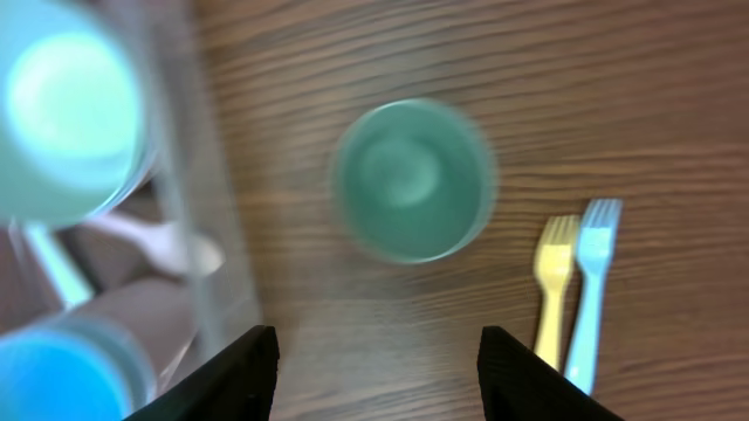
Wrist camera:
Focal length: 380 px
**Question:** Would the fork @ (597, 240) remain out ahead of the end effector after it moves 10 inches forward? Format: JSON
**Answer:** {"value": false}

**Question:** Estimate the left/right move needed to align the gripper with the fork @ (597, 240). Give it in inches. Format: JSON Positive means left.
**Answer:** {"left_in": -6.2}

